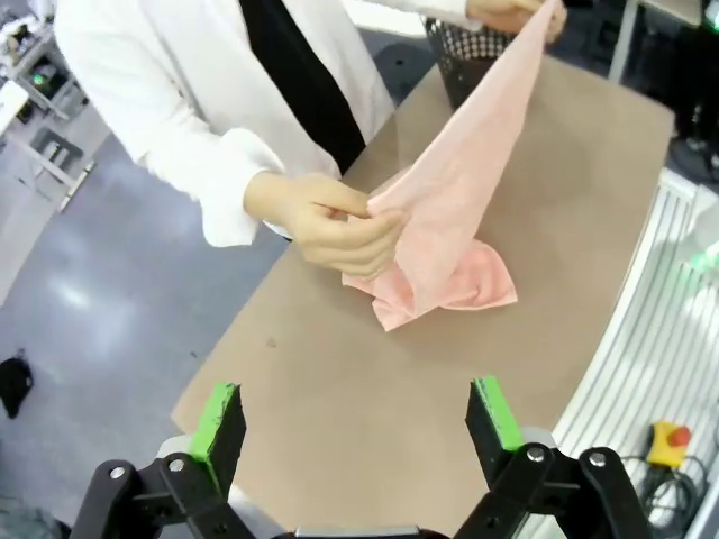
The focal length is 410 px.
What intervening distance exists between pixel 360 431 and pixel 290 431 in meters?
0.126

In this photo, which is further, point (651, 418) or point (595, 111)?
point (595, 111)

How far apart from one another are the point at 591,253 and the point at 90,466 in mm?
2438

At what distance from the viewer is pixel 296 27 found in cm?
57.0

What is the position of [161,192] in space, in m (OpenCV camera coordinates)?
(-1.216, -0.514, 2.284)

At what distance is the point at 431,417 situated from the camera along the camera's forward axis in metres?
0.630

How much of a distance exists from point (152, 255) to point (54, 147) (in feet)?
5.790

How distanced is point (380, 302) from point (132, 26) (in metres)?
0.596

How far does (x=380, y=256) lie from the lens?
1.201 ft

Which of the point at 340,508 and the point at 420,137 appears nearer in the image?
the point at 340,508

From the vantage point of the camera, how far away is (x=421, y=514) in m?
0.572

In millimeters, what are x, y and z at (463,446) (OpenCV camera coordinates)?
(168, 272, 598)

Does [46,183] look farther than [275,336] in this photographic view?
Yes

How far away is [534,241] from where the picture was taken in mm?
694

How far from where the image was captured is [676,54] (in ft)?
5.454

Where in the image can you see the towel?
(449,215)

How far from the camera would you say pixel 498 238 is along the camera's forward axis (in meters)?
0.714

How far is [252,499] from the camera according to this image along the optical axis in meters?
0.644
